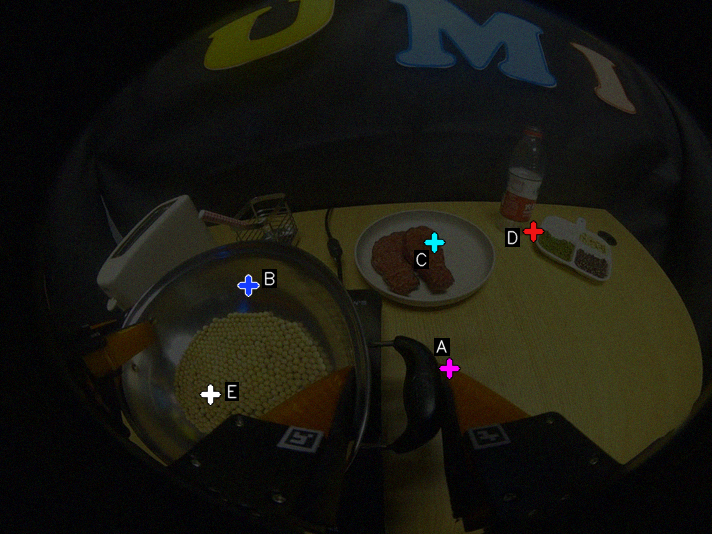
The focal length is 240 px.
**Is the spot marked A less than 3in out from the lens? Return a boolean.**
False

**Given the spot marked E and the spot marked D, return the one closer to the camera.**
The spot marked E

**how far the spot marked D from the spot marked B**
19.3in

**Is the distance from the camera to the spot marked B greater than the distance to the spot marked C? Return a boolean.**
False

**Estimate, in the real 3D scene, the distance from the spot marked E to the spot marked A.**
8.6in

